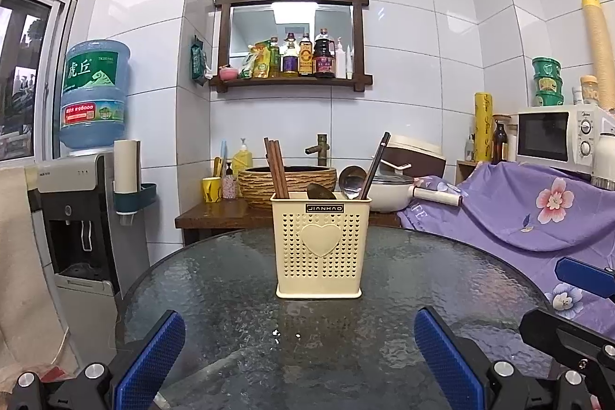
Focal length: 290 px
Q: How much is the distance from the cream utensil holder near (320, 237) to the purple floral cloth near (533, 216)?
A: about 83.4 cm
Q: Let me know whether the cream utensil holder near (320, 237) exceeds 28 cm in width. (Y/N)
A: N
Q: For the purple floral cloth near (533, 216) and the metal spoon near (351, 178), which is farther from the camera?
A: the purple floral cloth
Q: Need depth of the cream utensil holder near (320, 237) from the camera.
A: about 40.8 cm
